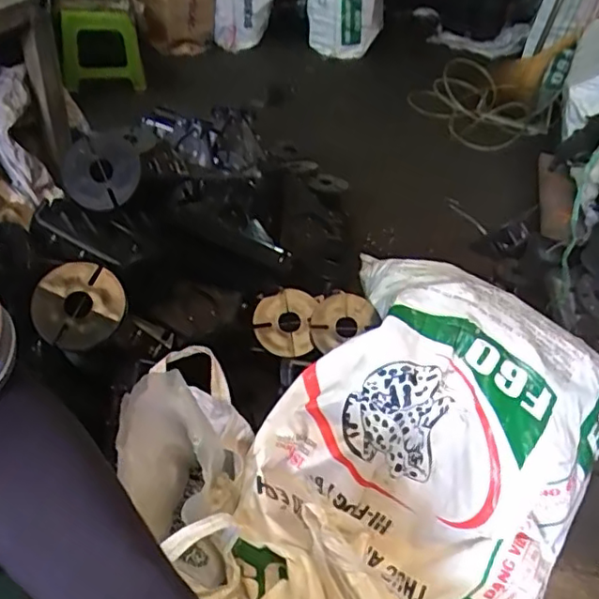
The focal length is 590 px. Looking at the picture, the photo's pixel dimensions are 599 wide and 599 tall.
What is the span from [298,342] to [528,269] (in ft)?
2.478

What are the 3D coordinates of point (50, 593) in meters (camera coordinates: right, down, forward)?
(-0.132, 0.155, 0.309)

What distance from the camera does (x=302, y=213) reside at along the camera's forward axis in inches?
49.23

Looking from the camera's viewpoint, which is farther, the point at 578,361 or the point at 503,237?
the point at 503,237

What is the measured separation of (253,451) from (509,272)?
957mm

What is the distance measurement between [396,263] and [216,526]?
0.622m

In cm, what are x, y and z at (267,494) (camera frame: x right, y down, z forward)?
(-4.0, 24.0, 72.3)

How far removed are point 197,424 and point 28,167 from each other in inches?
27.78

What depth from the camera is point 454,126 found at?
7.784 feet

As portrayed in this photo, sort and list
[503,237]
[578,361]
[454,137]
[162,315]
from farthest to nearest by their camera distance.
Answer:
[454,137]
[503,237]
[162,315]
[578,361]

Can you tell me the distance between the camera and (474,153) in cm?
218.8

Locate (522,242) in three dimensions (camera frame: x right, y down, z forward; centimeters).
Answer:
(59.0, -15.0, 155.1)

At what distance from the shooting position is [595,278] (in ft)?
4.111

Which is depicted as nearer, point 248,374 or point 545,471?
point 545,471

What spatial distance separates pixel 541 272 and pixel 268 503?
0.983m

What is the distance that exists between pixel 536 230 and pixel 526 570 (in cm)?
101.8

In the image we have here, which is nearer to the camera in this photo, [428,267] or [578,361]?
[578,361]

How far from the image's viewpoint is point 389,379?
80.4 cm

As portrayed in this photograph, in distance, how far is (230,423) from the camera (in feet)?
2.663

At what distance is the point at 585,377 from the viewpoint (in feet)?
2.801

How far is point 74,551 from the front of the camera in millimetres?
300

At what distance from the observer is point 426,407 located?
0.798 m

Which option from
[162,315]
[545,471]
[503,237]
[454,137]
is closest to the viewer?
[545,471]
